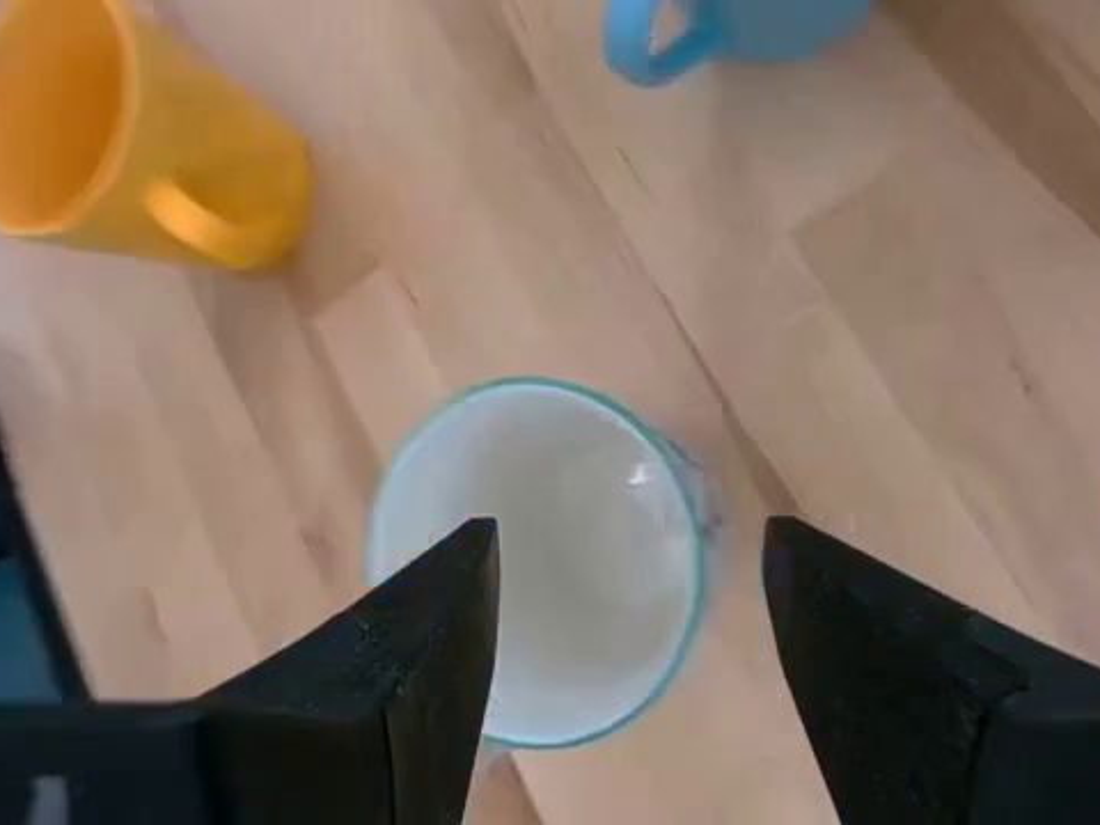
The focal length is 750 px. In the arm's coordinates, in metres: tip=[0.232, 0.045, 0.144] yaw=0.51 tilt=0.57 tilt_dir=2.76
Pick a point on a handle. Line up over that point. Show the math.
Handle: pixel (645, 67)
Going straight down, the gripper lands at: (770, 506)
Gap right in the image: about -0.025 m
Gap up in the image: about 0.126 m
Image right, in the arm's axes = (cos(yaw), sin(yaw)) = (cos(0.51), sin(0.51)) = (0.873, 0.488)
Image up, in the arm's axes = (-sin(yaw), cos(yaw)) = (-0.488, 0.873)
Move = gap right * image right + gap up * image up = -0.025 * (0.873, 0.488) + 0.126 * (-0.488, 0.873) = (-0.083, 0.098) m
New position = tip + move = (0.232, 0.045) + (-0.083, 0.098) = (0.149, 0.143) m
Distance to move = sqrt((-0.083)^2 + 0.098^2) = 0.128 m
Lined up to begin with (within 0.02 m)? 0.128 >= 0.02, so no
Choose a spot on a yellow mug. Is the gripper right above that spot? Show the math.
Yellow mug: pixel (124, 156)
Going straight down, the gripper lands at: (770, 506)
Gap right in the image: about -0.187 m
Gap up in the image: about 0.112 m
Image right, in the arm's axes = (cos(yaw), sin(yaw)) = (cos(0.51), sin(0.51)) = (0.873, 0.488)
Image up, in the arm's axes = (-sin(yaw), cos(yaw)) = (-0.488, 0.873)
Move = gap right * image right + gap up * image up = -0.187 * (0.873, 0.488) + 0.112 * (-0.488, 0.873) = (-0.218, 0.007) m
New position = tip + move = (0.232, 0.045) + (-0.218, 0.007) = (0.014, 0.052) m
Distance to move = sqrt((-0.218)^2 + 0.007^2) = 0.218 m
Lined up (within 0.02 m)? 0.218 >= 0.02, so no
